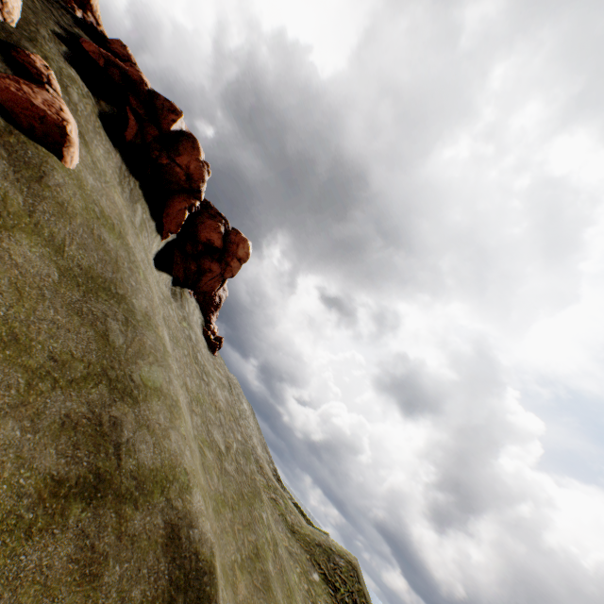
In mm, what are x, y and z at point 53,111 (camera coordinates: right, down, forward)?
(-8505, -6503, 10328)

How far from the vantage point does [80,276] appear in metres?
10.4

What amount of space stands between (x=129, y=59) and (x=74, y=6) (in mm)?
4021

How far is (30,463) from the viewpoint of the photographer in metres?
6.94

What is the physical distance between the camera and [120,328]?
11.6m

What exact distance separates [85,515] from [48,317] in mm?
5365

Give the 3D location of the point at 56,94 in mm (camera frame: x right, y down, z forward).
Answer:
(-9330, -7861, 11461)

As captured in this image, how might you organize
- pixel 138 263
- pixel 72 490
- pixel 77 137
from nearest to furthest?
pixel 72 490 → pixel 77 137 → pixel 138 263

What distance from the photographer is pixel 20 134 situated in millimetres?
9234

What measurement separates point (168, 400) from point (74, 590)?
6.76 m

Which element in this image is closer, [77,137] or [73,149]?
[73,149]

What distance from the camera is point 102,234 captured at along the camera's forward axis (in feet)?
40.0

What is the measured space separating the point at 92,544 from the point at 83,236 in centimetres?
944

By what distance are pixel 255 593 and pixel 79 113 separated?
83.0 ft

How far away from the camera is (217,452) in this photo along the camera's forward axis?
65.8 ft

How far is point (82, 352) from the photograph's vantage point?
376 inches

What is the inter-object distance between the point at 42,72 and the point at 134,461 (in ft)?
47.7

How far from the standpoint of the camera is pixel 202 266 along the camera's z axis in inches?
1158

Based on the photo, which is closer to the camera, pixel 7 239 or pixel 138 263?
pixel 7 239

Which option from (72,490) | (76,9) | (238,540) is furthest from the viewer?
(76,9)

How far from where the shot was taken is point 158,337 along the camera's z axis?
1435cm

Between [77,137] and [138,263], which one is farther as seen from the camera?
[138,263]

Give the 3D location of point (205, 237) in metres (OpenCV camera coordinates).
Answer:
(-9.36, -6.25, 29.22)
